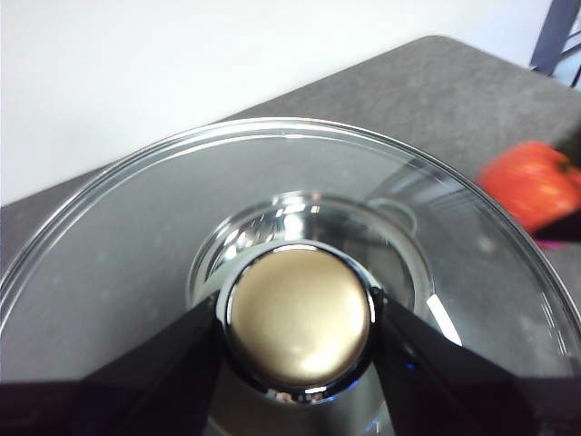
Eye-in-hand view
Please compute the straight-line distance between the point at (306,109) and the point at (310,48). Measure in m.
0.135m
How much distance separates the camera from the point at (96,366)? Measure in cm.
16.9cm
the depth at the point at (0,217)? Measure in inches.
26.7in
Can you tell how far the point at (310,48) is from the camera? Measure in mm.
883mm
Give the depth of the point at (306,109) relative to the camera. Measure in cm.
86.6cm
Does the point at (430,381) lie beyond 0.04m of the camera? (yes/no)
yes
